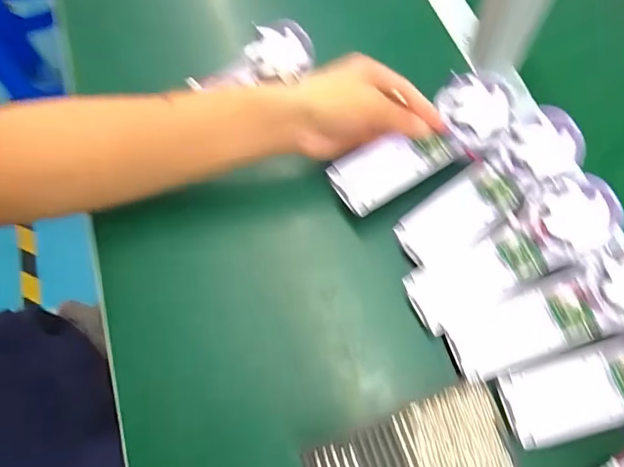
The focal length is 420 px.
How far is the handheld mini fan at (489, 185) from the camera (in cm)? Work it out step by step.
Opposite edges: (409, 258), (579, 128)
Physical size ≈ 17.9 cm
Size in the image = sqrt((579 - 409)^2 + (258 - 128)^2) = 214 px
Distance = focal length * physical size / size in the image = 420 * 17.9 / 214 = 35.1 cm
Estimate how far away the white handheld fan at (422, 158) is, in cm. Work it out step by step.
Opposite edges: (344, 205), (510, 87)
Physical size ≈ 17.5 cm
Size in the image = sqrt((510 - 344)^2 + (205 - 87)^2) = 204 px
Distance = focal length * physical size / size in the image = 420 * 17.5 / 204 = 36.0 cm
